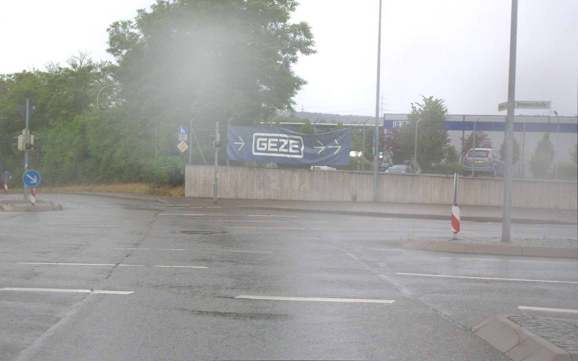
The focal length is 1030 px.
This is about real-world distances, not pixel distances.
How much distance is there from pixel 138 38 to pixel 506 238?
40.3 meters

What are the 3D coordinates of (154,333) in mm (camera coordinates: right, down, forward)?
(-1195, 1404, 9281)

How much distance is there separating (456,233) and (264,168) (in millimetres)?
24429

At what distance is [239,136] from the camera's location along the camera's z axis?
4524 cm

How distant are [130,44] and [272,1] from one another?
13.2 metres

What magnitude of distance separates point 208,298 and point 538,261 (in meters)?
7.36

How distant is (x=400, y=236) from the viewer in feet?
74.3

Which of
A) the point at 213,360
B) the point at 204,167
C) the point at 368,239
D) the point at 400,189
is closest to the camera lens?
the point at 213,360

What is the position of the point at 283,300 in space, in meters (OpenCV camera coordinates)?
(-0.04, 1.39, 11.62)

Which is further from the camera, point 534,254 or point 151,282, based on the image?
point 534,254

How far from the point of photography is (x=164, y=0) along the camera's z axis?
57394 millimetres

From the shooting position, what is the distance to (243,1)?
152 ft

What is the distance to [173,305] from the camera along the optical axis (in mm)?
11200

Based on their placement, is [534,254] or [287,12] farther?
[287,12]

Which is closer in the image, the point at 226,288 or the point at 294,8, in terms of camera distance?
the point at 226,288

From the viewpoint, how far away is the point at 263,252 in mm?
18356

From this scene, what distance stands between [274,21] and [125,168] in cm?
2405

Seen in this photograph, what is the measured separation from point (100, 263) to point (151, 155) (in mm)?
47023

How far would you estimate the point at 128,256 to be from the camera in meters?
17.1

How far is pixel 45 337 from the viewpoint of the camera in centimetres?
908

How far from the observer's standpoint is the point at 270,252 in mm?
18304

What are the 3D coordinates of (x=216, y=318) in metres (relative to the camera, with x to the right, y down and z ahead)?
(-0.70, 1.40, 10.23)

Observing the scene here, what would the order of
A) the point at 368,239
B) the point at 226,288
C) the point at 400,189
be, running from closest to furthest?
the point at 226,288 < the point at 368,239 < the point at 400,189
